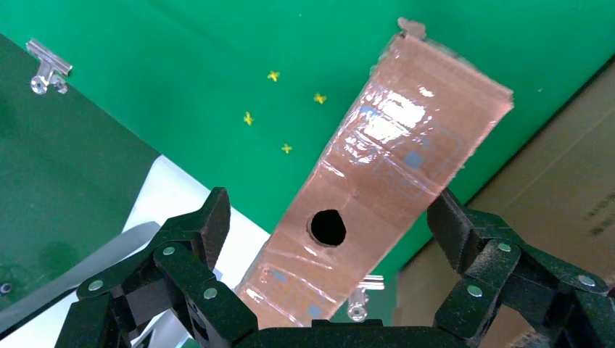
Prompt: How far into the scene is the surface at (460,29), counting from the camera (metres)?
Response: Maybe 0.303 meters.

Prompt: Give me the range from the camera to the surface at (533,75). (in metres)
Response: The depth is 0.302 meters.

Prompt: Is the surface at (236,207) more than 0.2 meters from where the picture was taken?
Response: Yes

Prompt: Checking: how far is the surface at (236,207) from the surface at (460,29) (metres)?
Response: Best guess: 0.343 meters.

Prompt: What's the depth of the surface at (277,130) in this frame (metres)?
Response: About 0.390 meters.

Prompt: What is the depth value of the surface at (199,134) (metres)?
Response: 0.421 meters from the camera.

